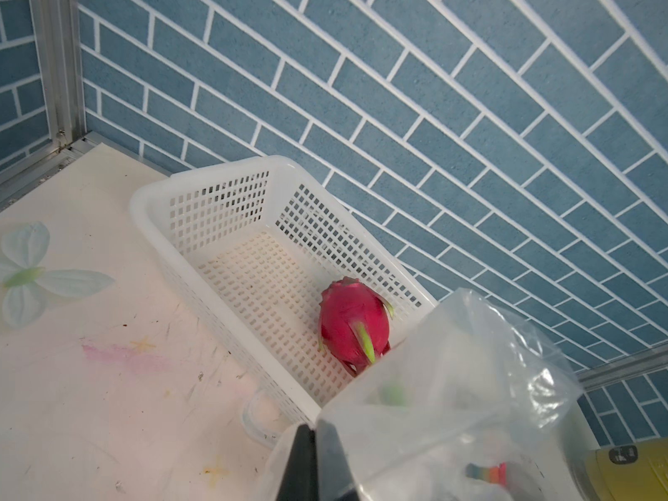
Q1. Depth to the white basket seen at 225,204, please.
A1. 36.3 centimetres

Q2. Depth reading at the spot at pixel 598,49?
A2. 34.0 centimetres

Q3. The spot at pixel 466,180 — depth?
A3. 44.0 centimetres

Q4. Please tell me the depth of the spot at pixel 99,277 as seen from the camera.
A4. 28.2 centimetres

